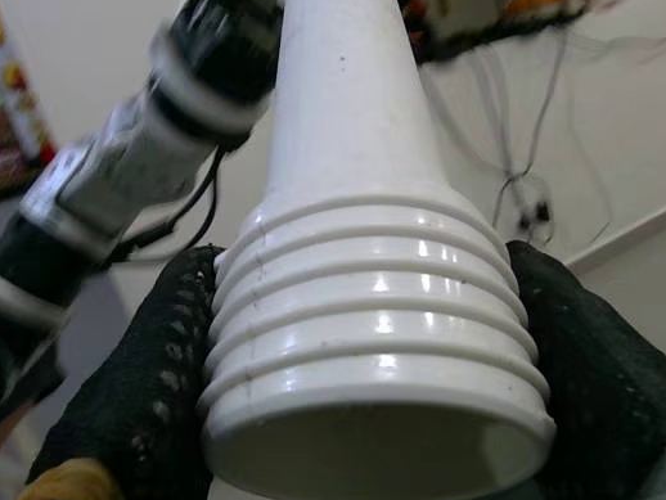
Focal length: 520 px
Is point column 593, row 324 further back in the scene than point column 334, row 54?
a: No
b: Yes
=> a
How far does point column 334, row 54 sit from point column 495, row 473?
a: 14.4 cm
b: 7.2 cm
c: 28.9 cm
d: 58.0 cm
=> b
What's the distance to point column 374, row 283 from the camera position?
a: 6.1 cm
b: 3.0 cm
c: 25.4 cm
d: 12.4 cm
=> a
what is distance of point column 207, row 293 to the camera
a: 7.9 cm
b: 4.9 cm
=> a
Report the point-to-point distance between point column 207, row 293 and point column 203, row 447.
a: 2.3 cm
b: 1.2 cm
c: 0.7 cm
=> a
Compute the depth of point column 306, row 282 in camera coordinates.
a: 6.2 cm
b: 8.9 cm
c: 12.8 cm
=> a
